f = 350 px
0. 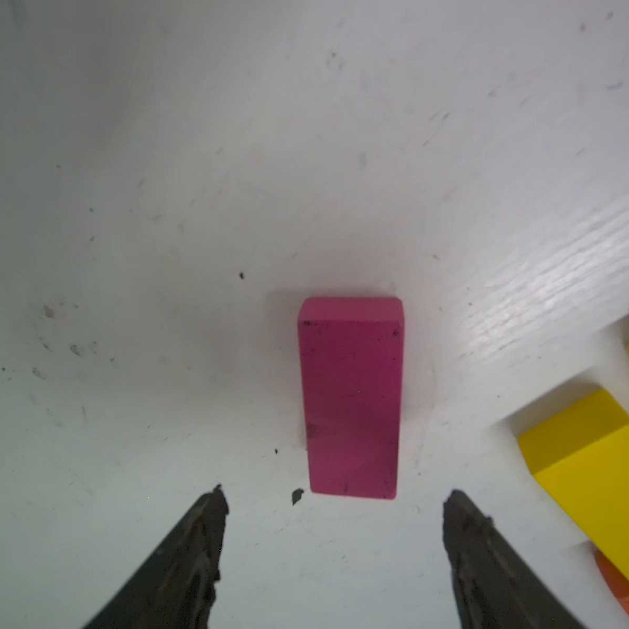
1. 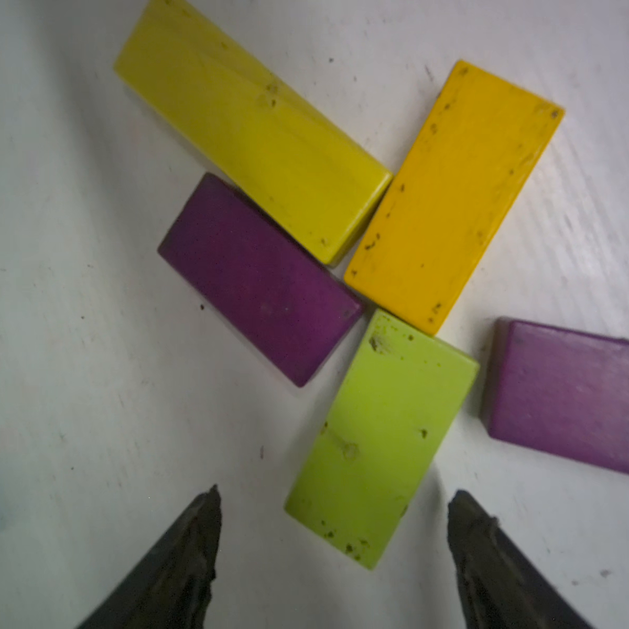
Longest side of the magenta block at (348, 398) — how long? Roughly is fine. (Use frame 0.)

0.06 meters

